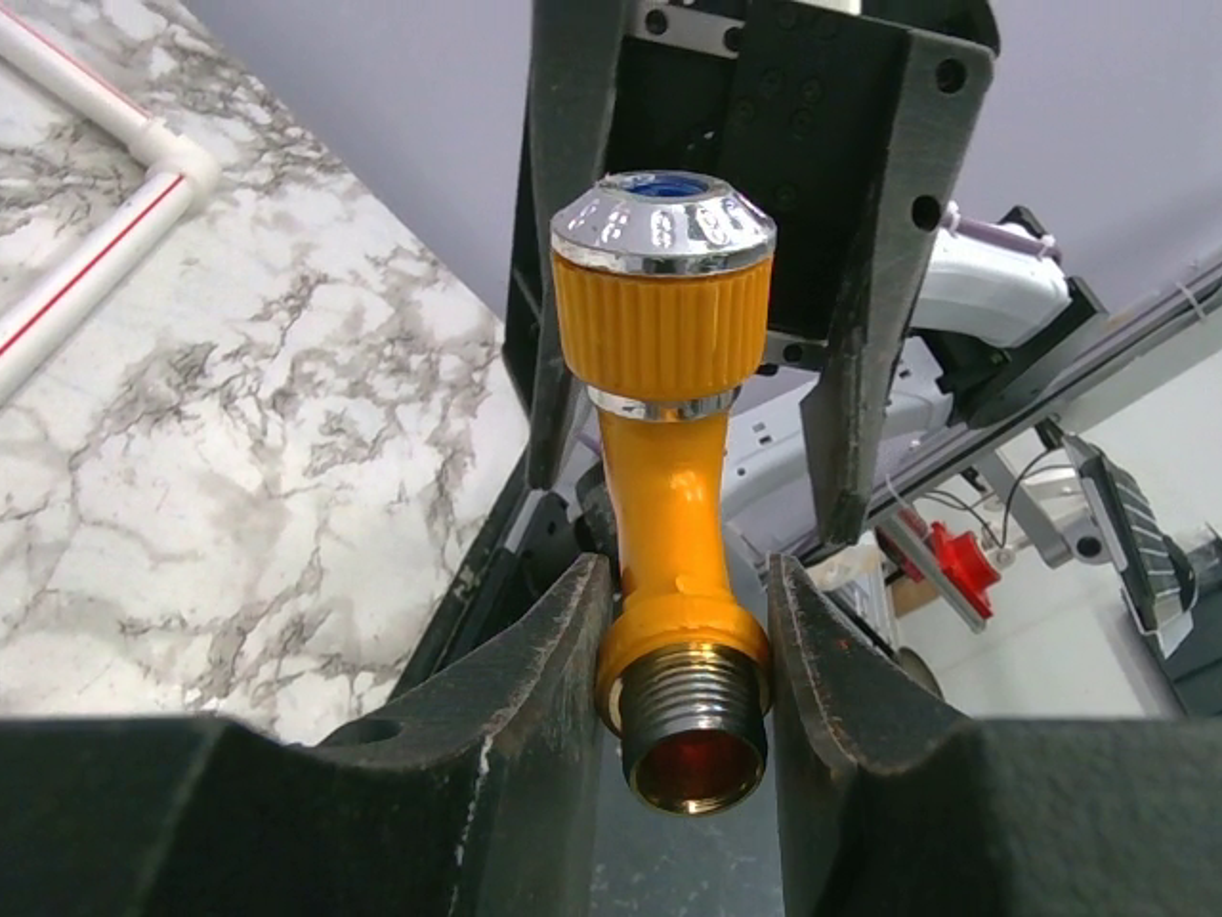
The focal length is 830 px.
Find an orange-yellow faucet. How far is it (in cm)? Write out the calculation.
Location: (663, 239)
Edge pixels: (662, 172), (662, 809)
Apparent size = 809 - 172 = 637 px
Actual size ≈ 10.2 cm
Depth = focal length × actual size / apparent size = 830 × 10.2 / 637 = 13.3 cm
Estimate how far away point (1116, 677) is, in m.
2.625
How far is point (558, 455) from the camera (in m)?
0.171
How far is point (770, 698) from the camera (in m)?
0.126
